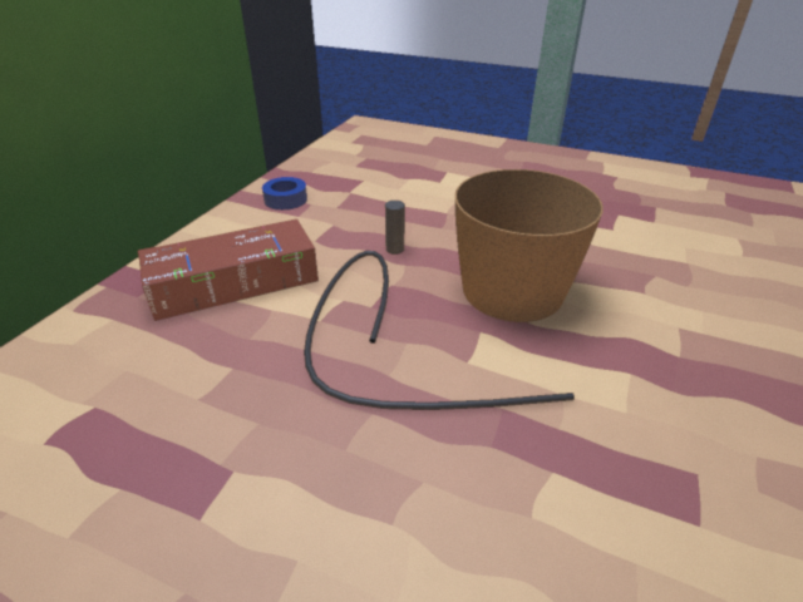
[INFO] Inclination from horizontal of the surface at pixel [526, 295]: 80°
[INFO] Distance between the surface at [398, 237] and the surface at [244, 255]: 6.1 inches
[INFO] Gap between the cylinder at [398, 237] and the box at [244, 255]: 3.2 inches
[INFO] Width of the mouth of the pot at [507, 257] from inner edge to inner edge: 4.7 inches
